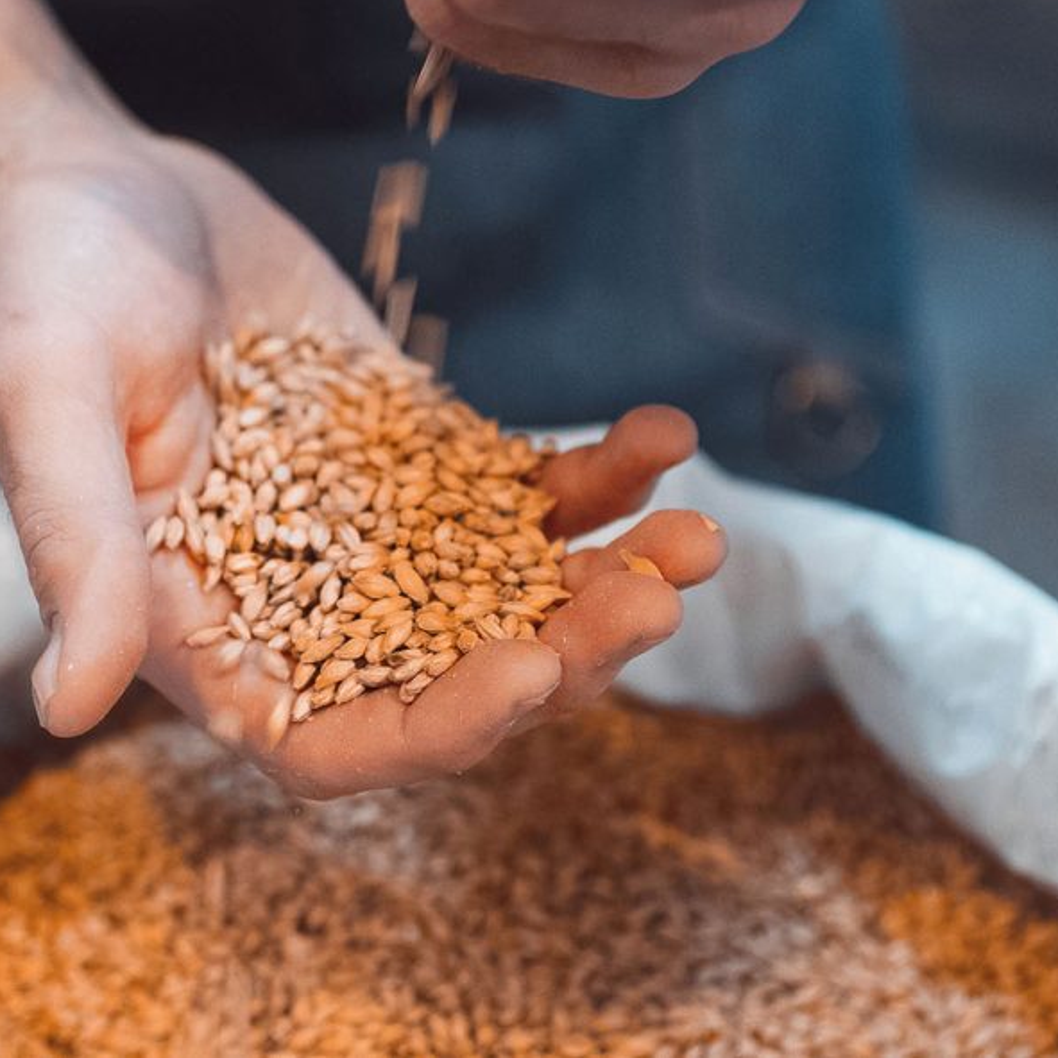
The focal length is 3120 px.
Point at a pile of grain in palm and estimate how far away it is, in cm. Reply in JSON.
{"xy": [358, 520], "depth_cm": 66.8}
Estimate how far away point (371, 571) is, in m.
0.654
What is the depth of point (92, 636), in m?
0.572
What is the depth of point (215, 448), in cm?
67.8
